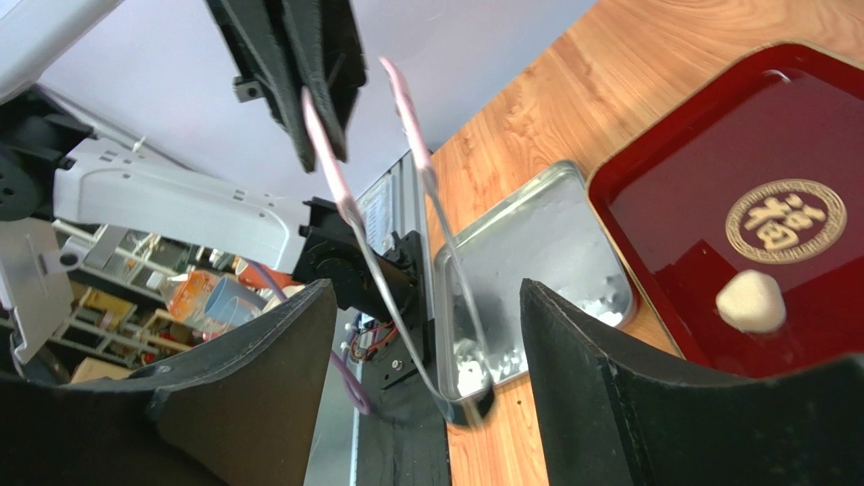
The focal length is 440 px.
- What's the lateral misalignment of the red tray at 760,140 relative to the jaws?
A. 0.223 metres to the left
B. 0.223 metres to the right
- B. 0.223 metres to the right
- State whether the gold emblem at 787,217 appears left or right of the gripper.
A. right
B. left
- A. right
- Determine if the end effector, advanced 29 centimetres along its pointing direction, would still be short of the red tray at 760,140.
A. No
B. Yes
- A. No
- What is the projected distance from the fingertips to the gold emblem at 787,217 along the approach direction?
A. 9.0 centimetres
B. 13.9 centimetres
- A. 9.0 centimetres
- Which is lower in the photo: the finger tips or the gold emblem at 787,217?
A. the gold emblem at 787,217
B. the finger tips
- B. the finger tips
